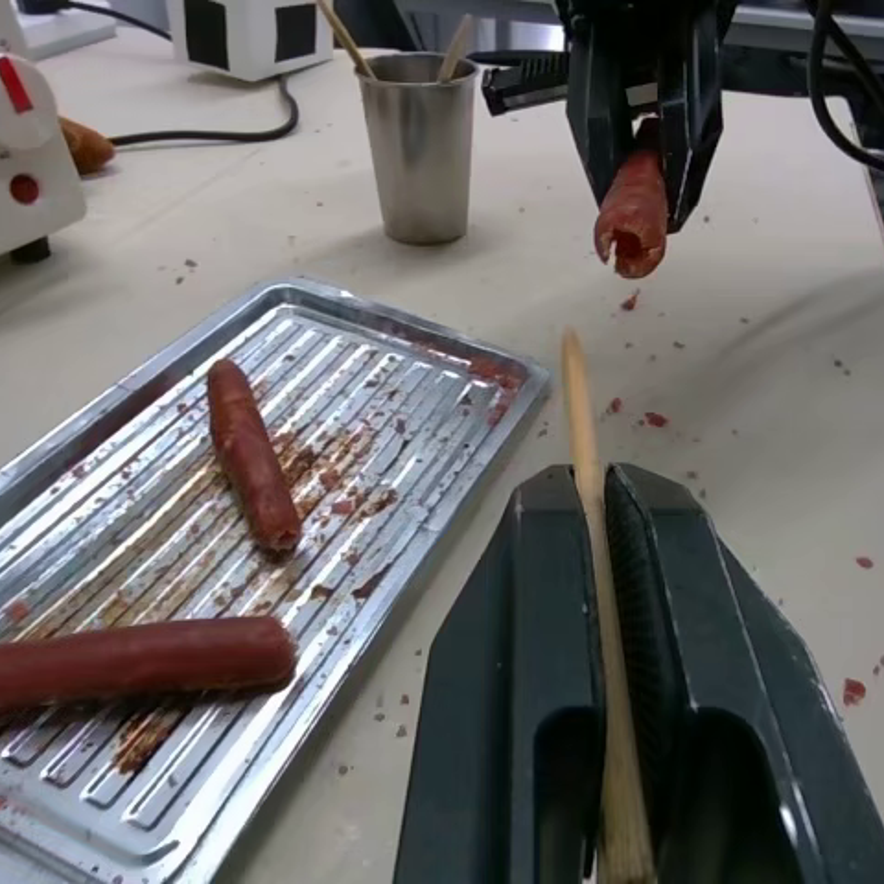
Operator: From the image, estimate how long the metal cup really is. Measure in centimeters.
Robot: 10.0 centimeters or so.
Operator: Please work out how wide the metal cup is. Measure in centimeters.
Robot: I'd put it at 5.3 centimeters.
